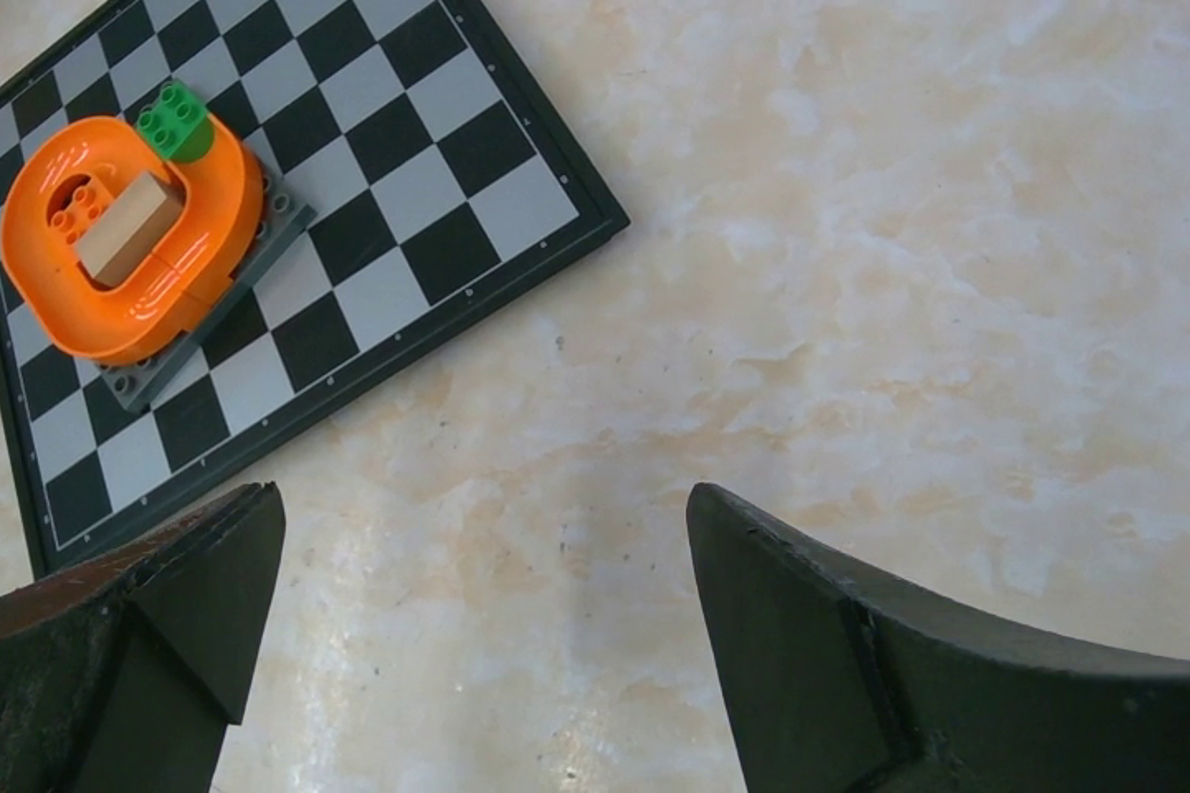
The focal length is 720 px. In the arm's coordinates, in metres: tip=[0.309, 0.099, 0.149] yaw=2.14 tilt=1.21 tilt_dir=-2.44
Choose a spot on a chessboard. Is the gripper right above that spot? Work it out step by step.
Chessboard: at (377, 94)
Where the gripper would land: (604, 562)
Gap right in the picture ≈ -0.091 m
Gap up in the picture ≈ 0.216 m
Picture right, in the arm's axes = (cos(yaw), sin(yaw)) = (cos(2.14), sin(2.14)) = (-0.539, 0.842)
Picture up, in the arm's axes = (-sin(yaw), cos(yaw)) = (-0.842, -0.539)
Move = gap right × picture right + gap up × picture up = -0.091 × (-0.539, 0.842) + 0.216 × (-0.842, -0.539) = (-0.133, -0.193) m
Target = tip + move = (0.309, 0.099) + (-0.133, -0.193) = (0.176, -0.094) m
Distance to move = √((-0.133)² + (-0.193)²) = 0.234 m
Lined up (within 0.02 m)? 0.234 ≥ 0.02, so no
